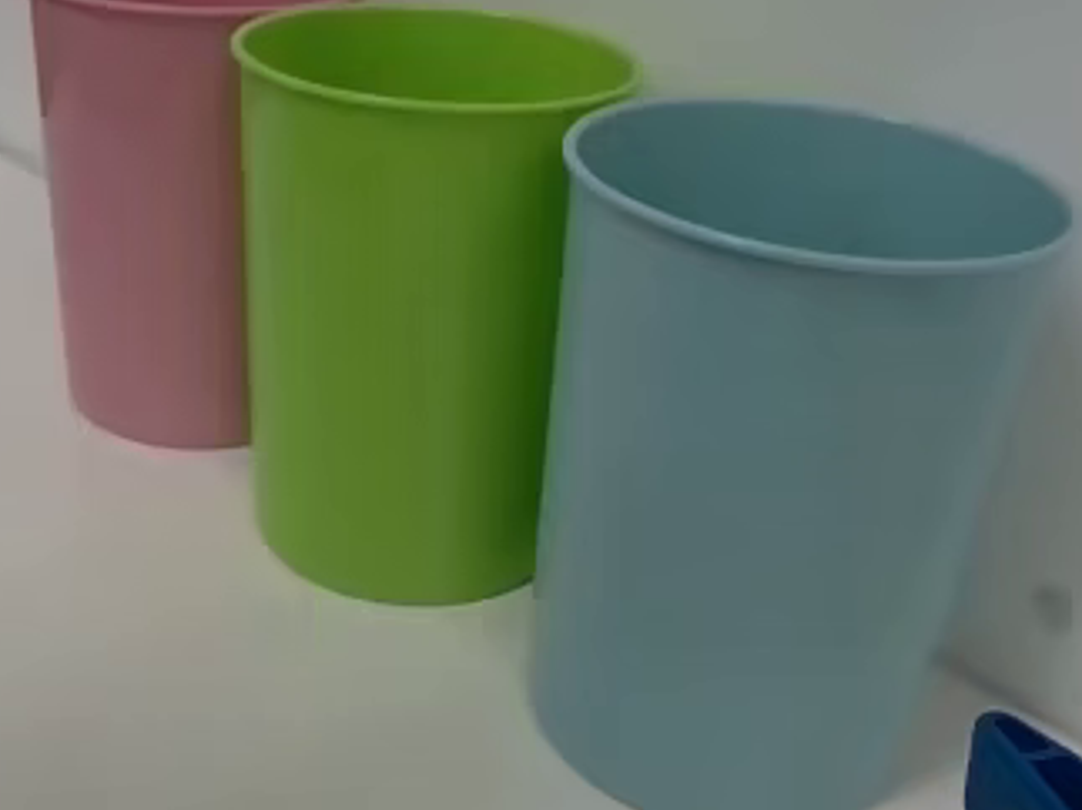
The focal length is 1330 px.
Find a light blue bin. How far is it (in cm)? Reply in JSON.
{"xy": [782, 403], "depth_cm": 38.2}
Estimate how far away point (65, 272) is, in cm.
65.6
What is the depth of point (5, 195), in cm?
96.8
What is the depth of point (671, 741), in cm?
45.6
